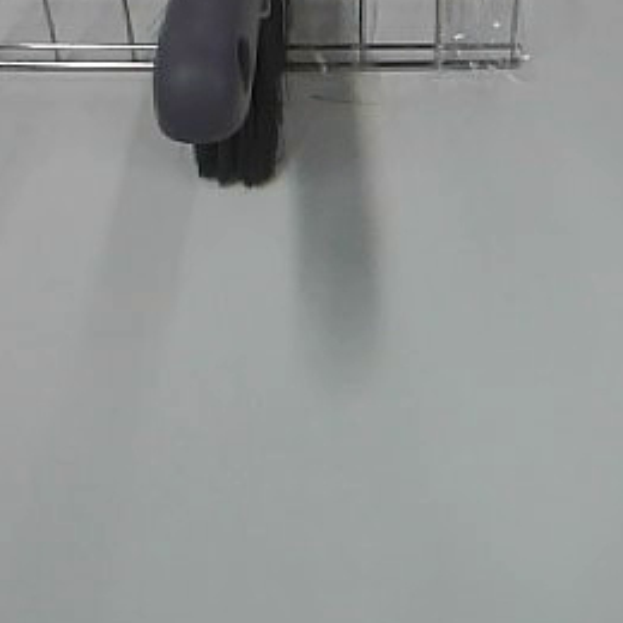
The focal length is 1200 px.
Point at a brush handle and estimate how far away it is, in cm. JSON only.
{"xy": [204, 68], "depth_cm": 35.0}
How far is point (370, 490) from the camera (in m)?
0.422
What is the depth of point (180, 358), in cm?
46.3
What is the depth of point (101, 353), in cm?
46.4
